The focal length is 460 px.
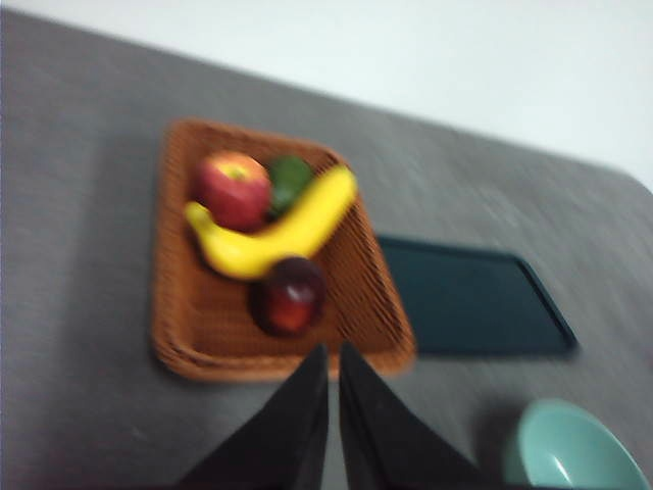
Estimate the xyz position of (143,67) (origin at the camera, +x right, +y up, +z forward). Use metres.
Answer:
(-0.251, 0.234, 0.612)

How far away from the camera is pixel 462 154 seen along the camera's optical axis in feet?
2.67

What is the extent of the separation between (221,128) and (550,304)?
445 millimetres

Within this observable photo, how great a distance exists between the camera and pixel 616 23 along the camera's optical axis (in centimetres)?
80.5

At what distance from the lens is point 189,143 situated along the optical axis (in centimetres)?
44.9

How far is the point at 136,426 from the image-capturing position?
30.6cm

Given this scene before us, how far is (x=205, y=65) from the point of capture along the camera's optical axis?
68.2cm

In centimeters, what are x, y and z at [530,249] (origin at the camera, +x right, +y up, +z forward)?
(28.2, -0.6, 67.0)

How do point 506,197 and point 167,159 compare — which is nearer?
point 167,159

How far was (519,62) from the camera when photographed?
0.82m

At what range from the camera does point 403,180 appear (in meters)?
0.67

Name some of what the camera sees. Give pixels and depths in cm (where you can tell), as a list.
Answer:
- yellow banana (270, 230): 41.7 cm
- table (82, 204): 41.6 cm
- brown wicker basket (185, 343)
- glossy dark maroon plum (290, 296): 35.2 cm

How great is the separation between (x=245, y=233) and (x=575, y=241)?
0.56 metres

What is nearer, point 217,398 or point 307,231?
point 217,398

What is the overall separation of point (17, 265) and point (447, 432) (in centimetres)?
36.8

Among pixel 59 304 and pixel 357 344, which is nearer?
pixel 59 304

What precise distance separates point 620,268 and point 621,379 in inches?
10.14

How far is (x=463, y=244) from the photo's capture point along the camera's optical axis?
0.61 meters
